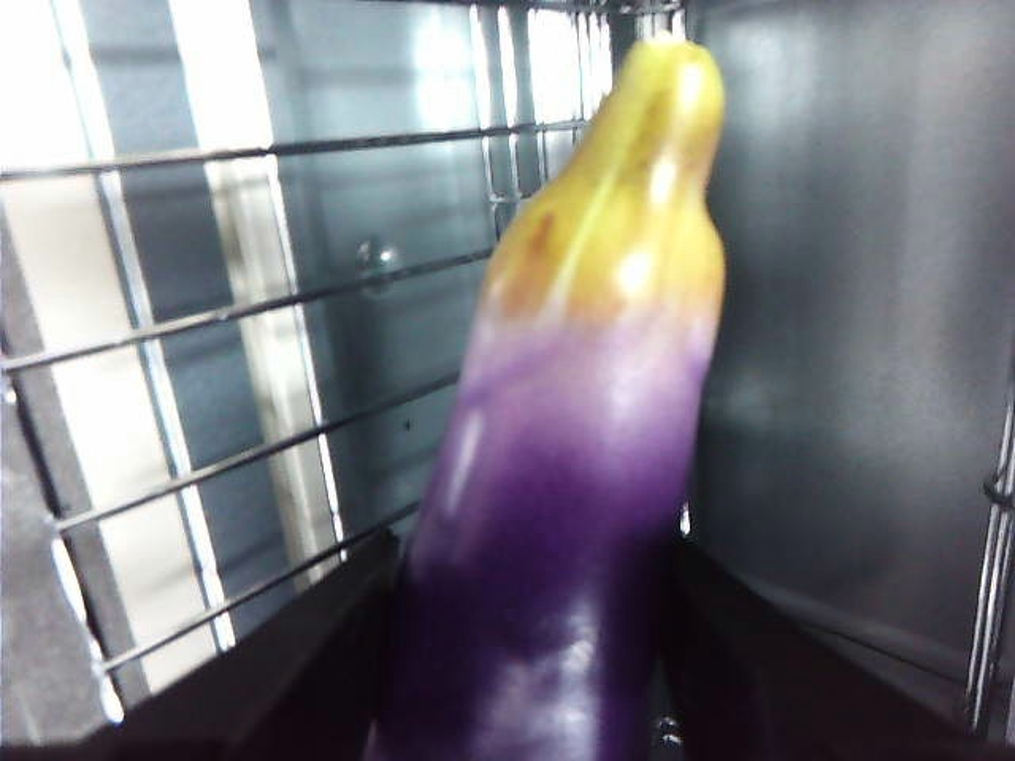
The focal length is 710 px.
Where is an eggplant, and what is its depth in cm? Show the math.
Location: (524, 653)
Edges: (459, 389), (695, 428)
Size in pixels = sqrt((695 - 459)^2 + (428 - 389)^2) = 239 px
Actual size: about 3.6 cm
Depth = focal length * actual size / size in pixels = 710 * 3.6 / 239 = 10.7 cm
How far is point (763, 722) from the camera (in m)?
0.074
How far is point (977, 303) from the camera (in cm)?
23.2
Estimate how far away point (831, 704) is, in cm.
7.0
